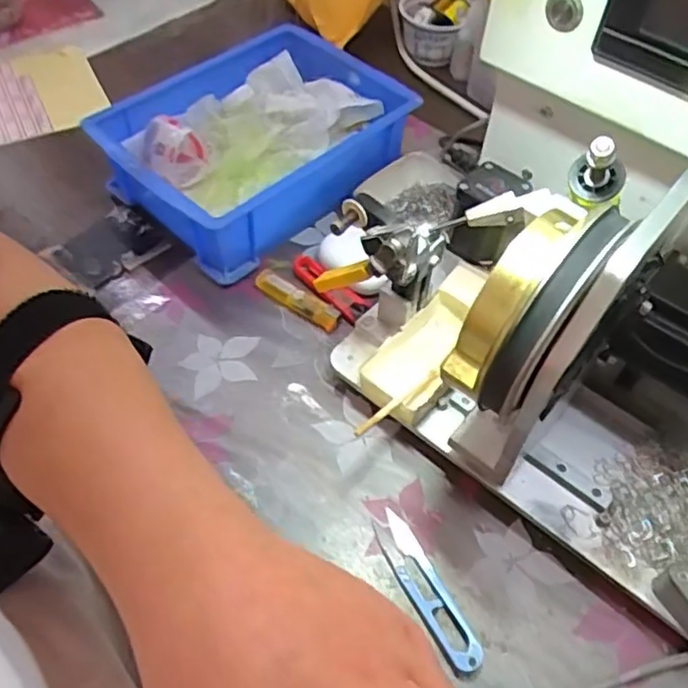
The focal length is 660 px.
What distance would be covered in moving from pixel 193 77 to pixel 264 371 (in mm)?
312

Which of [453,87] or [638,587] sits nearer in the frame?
[638,587]

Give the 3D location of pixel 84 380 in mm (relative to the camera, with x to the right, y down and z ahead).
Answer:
(-106, 15, 267)

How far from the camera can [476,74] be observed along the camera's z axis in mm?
703

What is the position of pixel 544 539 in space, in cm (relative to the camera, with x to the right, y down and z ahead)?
(12.7, 12.4, 41.4)

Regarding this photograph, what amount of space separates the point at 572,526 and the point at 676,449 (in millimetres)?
99

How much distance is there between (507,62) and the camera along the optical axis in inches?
15.40

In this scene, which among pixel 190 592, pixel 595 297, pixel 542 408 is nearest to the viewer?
pixel 190 592

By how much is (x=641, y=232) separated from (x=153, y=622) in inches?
9.94

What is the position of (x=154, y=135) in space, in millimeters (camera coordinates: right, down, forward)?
(-177, -194, 611)

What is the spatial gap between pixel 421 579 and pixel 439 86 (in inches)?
22.49

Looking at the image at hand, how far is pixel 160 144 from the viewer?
590mm

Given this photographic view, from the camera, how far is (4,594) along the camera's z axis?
280 millimetres

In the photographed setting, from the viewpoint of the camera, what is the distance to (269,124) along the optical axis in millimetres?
624

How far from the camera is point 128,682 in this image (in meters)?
0.282

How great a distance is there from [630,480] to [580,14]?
28.2cm

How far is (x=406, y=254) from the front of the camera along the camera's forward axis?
0.397 m

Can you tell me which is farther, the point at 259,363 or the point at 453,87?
the point at 453,87

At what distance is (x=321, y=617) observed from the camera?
0.220 metres

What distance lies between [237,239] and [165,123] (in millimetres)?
132

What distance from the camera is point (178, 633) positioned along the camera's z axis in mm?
209

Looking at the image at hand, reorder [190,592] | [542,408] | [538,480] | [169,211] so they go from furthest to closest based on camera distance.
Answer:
[169,211] → [538,480] → [542,408] → [190,592]

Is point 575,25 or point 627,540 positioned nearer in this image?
point 575,25
